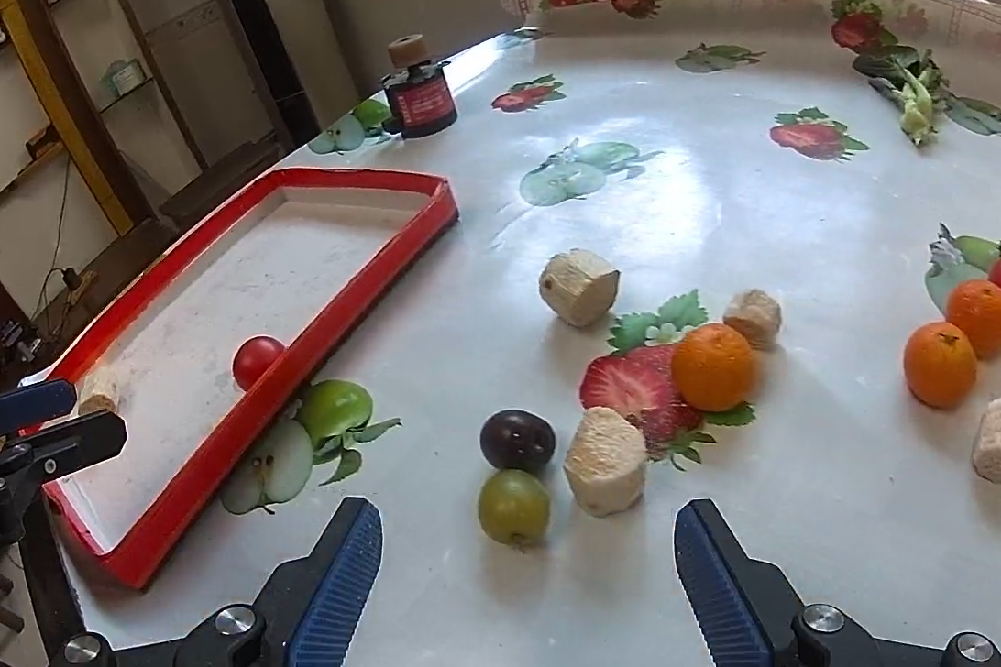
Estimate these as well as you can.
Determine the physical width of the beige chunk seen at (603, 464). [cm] 3 cm
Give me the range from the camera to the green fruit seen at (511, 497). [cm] 19 cm
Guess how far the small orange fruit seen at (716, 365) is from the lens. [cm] 21 cm
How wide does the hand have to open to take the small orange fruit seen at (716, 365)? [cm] 3 cm
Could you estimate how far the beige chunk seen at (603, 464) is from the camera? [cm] 18 cm
